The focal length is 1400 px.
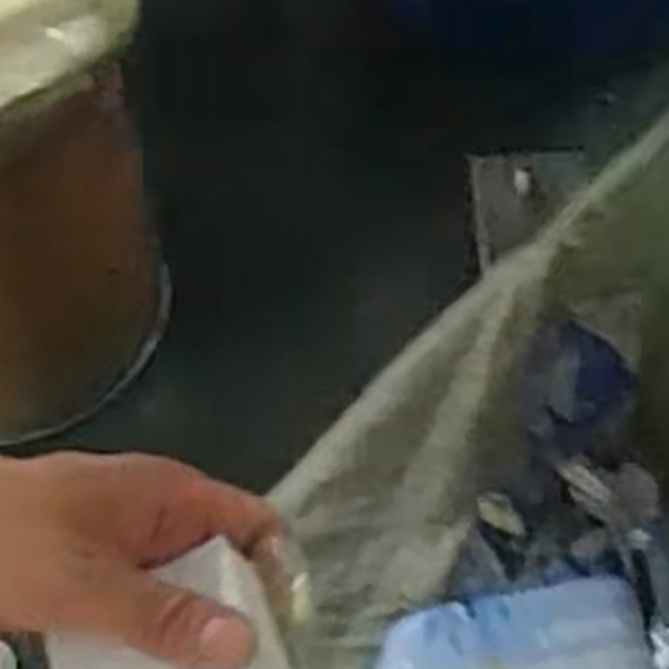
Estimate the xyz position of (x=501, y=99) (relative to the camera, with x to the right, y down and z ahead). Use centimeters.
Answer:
(19.7, -27.6, 166.5)

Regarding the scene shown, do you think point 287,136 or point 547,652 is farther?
point 287,136

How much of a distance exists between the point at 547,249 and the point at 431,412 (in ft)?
0.362

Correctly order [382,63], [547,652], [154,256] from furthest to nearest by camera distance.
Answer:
[382,63]
[154,256]
[547,652]

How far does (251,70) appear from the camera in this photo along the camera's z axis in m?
1.774

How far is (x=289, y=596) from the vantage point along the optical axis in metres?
0.489

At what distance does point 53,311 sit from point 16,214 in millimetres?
123

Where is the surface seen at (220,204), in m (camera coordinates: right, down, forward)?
(-0.140, -0.159, 1.746)

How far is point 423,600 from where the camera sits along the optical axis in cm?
79.6

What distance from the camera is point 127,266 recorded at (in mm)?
1408

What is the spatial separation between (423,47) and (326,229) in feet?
0.829

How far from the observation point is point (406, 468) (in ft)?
2.576

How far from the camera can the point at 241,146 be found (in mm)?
1746

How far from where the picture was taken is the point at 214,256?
175.9 centimetres

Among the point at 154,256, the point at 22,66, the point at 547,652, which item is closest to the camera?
the point at 547,652

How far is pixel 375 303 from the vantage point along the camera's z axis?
68.35 inches

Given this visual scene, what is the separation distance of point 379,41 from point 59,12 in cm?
64.1

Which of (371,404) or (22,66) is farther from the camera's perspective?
(22,66)

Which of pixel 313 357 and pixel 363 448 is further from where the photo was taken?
pixel 313 357

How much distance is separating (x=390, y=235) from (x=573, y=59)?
29.8cm

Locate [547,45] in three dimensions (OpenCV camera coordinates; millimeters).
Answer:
(250, -337, 1651)

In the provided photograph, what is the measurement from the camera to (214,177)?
1.740 m

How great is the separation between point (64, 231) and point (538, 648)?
2.561 feet
